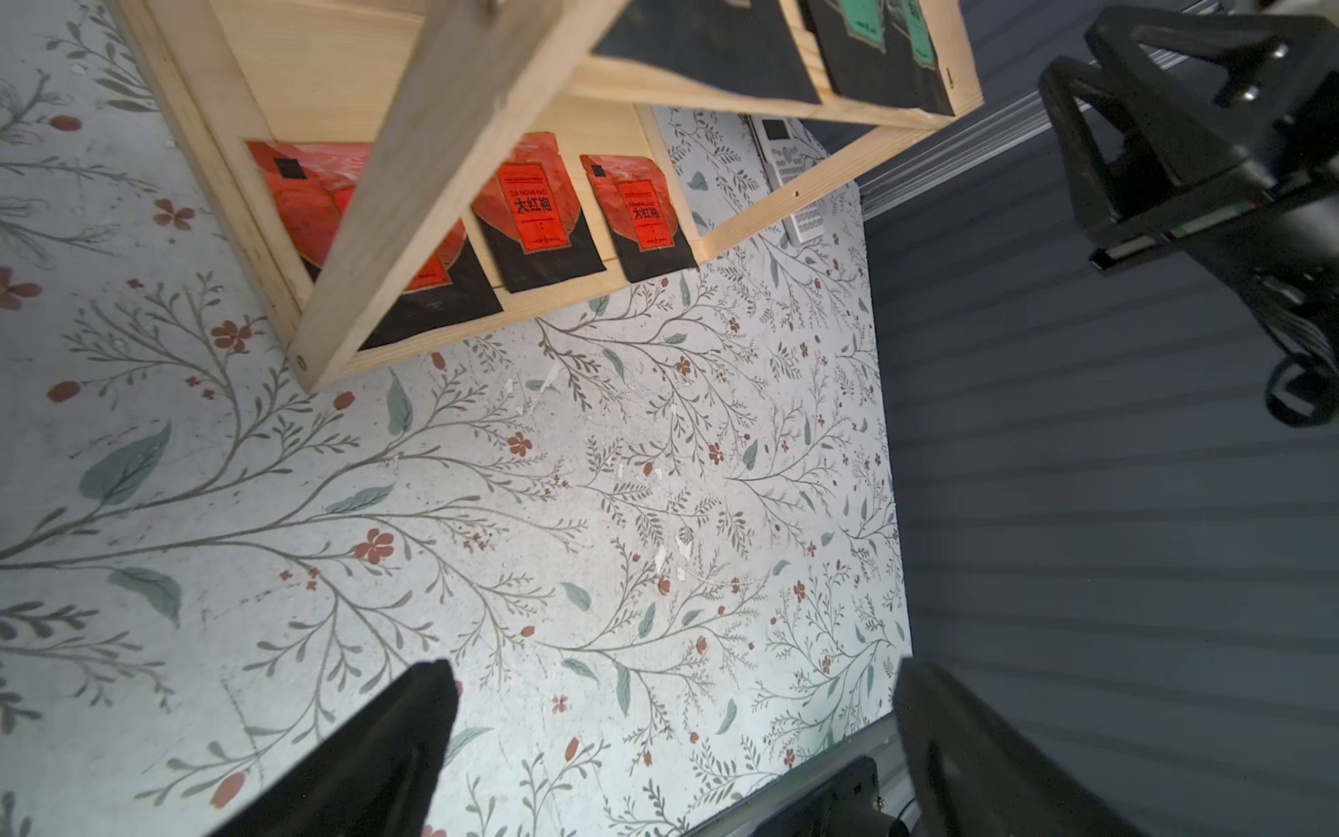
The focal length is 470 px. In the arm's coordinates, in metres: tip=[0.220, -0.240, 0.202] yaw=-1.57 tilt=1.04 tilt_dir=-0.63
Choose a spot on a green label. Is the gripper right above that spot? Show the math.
Green label: pixel (862, 30)
Where the gripper would land: (391, 620)
Error right in the picture ≈ 0.056 m
Error up in the picture ≈ 0.188 m
Picture right, in the arm's axes = (cos(yaw), sin(yaw)) = (cos(-1.57), sin(-1.57)) = (0.001, -1.000)
Picture up, in the arm's axes = (-sin(yaw), cos(yaw)) = (1.000, 0.001)
Move = error right * picture right + error up * picture up = 0.056 * (0.001, -1.000) + 0.188 * (1.000, 0.001) = (0.188, -0.056) m
New position = tip + move = (0.220, -0.240) + (0.188, -0.056) = (0.408, -0.296) m
Length of the move = sqrt(0.188^2 + (-0.056)^2) = 0.196 m
Lined up (within 0.02 m)? 0.196 >= 0.02, so no
